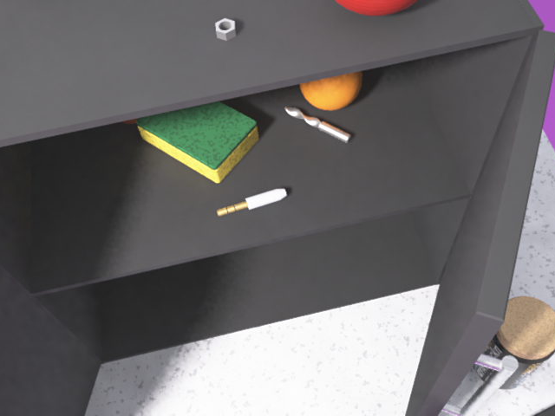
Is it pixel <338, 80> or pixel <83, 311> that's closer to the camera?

pixel <338, 80>

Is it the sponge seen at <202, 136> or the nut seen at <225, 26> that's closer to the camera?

nut

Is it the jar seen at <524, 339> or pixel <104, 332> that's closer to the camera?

jar seen at <524, 339>

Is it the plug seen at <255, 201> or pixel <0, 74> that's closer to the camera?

pixel <0, 74>

